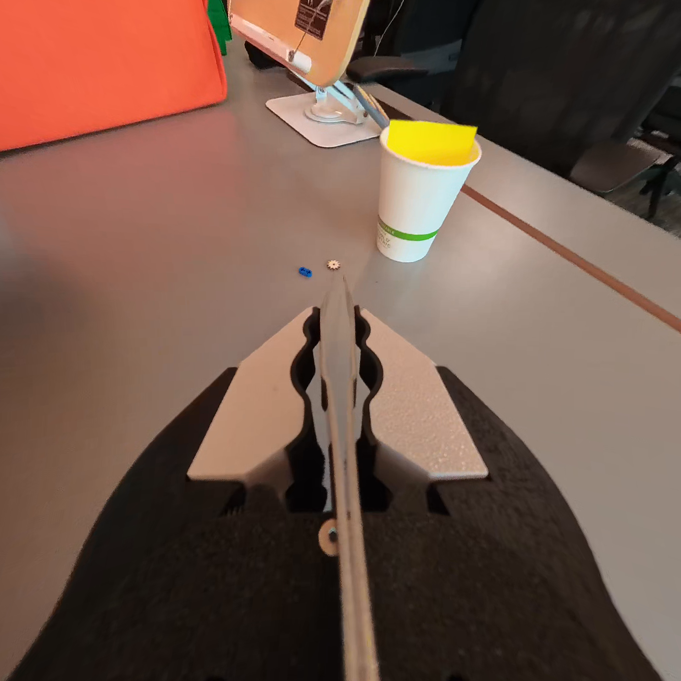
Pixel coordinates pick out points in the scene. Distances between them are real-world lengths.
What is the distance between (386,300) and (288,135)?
39.6cm

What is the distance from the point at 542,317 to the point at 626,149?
49.1 cm

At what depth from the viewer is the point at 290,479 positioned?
0.238 feet

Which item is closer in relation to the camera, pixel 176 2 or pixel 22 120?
pixel 22 120

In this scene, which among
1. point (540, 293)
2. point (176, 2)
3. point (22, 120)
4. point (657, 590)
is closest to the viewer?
point (657, 590)

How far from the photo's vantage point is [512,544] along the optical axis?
0.05 m

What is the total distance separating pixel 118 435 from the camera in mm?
209

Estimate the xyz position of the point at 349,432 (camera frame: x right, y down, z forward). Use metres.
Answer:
(0.003, 0.026, 0.082)

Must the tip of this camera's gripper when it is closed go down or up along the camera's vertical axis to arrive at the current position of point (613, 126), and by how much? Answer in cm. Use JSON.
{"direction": "up", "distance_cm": 44.0}

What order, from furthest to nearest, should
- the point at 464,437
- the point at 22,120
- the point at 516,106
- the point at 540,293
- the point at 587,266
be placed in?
the point at 516,106 → the point at 22,120 → the point at 587,266 → the point at 540,293 → the point at 464,437

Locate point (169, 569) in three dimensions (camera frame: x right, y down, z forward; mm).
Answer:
(-27, 37, 46)

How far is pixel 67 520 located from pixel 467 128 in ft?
1.38

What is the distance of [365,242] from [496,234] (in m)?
0.17

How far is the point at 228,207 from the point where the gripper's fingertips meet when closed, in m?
0.31

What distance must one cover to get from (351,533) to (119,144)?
2.060ft

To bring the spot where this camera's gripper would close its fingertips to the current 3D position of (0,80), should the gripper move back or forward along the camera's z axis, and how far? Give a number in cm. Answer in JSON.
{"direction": "forward", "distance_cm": 20.9}

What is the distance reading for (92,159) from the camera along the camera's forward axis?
0.42 metres

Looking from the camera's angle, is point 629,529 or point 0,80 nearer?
point 629,529

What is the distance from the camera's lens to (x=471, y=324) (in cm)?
28.3

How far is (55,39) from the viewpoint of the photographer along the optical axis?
1.208 feet

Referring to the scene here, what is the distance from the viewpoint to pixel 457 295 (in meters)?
0.30

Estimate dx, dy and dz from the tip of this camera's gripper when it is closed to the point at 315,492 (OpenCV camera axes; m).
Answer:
(-0.016, 0.119, 0.042)

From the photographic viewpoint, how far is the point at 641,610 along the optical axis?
168mm

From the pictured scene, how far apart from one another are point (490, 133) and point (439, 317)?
0.79 metres

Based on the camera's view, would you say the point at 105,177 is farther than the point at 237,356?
Yes

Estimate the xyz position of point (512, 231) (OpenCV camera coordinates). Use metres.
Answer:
(0.224, -0.143, 0.372)

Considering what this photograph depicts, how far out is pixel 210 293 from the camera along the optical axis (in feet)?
0.95
